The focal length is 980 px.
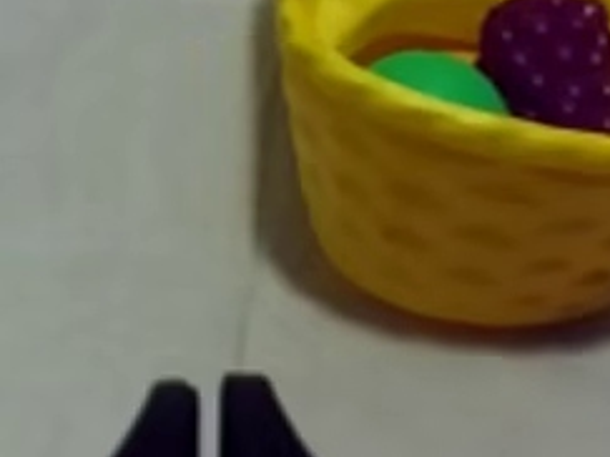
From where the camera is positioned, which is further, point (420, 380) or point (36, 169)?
point (36, 169)

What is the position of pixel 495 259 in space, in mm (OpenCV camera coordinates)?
(58, 10, 294)

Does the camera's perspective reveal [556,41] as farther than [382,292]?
Yes

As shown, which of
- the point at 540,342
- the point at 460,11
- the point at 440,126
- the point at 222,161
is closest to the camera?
the point at 440,126

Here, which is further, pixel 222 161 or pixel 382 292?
pixel 222 161

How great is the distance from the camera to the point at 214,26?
43.3 cm

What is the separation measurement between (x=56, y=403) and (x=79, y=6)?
0.210 m

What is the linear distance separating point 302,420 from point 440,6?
0.666ft

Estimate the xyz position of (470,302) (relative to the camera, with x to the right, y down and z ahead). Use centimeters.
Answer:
(5.4, 2.4, 31.4)

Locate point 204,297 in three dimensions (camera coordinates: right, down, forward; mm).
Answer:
(-34, 24, 333)

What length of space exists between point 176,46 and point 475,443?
21.7 cm

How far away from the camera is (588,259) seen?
0.960 ft

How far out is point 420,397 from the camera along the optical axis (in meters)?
0.316

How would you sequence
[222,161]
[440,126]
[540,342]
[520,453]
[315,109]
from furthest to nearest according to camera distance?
[222,161] > [540,342] > [520,453] > [315,109] > [440,126]

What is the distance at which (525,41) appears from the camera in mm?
383

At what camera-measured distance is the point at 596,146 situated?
0.251m

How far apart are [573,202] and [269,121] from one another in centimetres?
15.9

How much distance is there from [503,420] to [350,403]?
0.169ft

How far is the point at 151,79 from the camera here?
0.404 metres

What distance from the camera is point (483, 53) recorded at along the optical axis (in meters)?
0.404

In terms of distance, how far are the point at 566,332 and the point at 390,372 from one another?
69mm

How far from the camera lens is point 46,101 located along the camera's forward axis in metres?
0.388

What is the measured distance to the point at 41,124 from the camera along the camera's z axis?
1.240 ft
